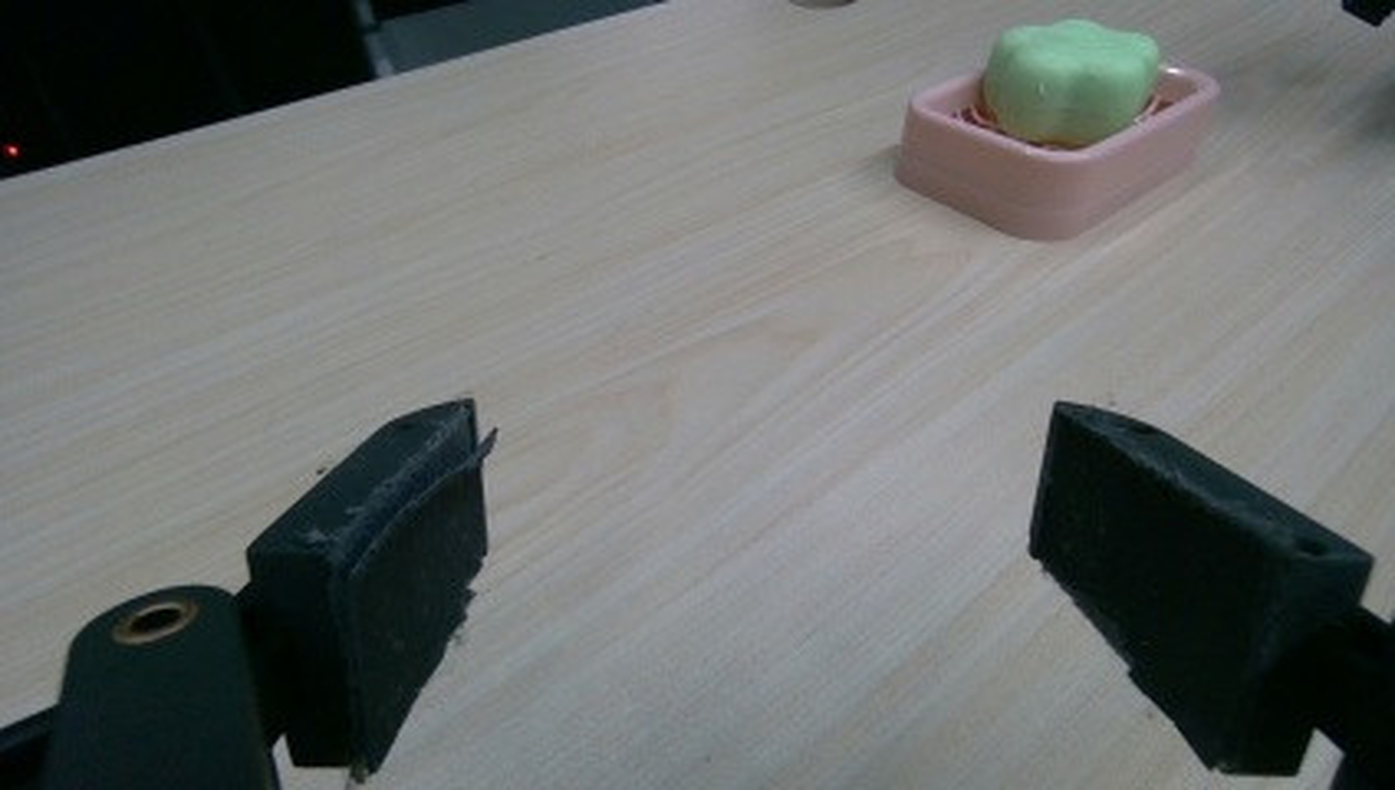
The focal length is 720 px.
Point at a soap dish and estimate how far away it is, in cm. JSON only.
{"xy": [1038, 189], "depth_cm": 27.0}
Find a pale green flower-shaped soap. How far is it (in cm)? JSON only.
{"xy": [1074, 70], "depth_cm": 27.7}
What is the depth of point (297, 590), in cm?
6.3
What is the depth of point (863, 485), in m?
0.20
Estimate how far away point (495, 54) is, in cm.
45.5
